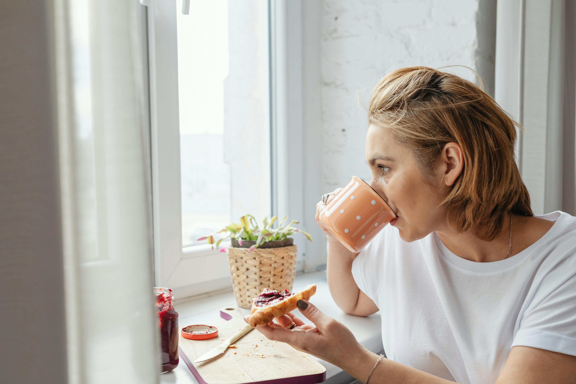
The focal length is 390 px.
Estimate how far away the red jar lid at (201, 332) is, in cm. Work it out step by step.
Edges: (181, 332), (217, 332)
True size across the line of sight ≈ 8.8 cm
Apparent size = 217 - 181 = 36 px
Depth = focal length * true size / apparent size = 390 * 8.8 / 36 = 95.3 cm
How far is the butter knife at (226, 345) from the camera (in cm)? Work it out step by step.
Edges: (196, 362), (250, 326)
True size across the line of sight ≈ 14.3 cm
Apparent size = sqrt((250 - 196)^2 + (362 - 326)^2) = 65 px
Depth = focal length * true size / apparent size = 390 * 14.3 / 65 = 85.8 cm
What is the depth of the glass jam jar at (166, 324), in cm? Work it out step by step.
Edges: (164, 287), (171, 370)
True size across the line of sight ≈ 16.6 cm
Apparent size = sqrt((171 - 164)^2 + (370 - 287)^2) = 83 px
Depth = focal length * true size / apparent size = 390 * 16.6 / 83 = 78.0 cm
